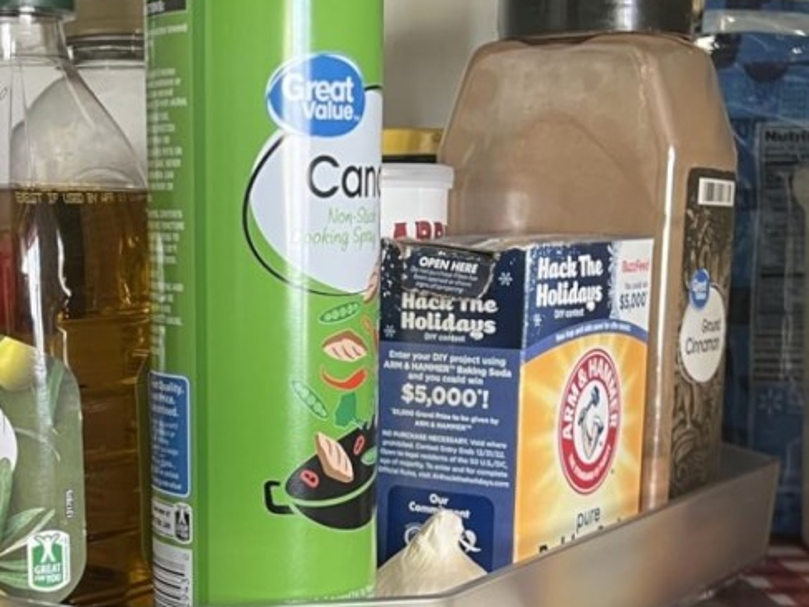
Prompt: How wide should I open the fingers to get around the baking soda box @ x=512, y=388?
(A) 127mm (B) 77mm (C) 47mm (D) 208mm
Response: B

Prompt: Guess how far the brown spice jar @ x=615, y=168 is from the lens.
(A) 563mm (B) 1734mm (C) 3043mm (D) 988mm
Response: A

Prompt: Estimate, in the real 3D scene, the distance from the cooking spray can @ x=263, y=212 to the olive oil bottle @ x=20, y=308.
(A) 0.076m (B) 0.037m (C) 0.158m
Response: A

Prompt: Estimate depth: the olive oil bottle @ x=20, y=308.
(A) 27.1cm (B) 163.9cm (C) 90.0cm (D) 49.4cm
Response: D

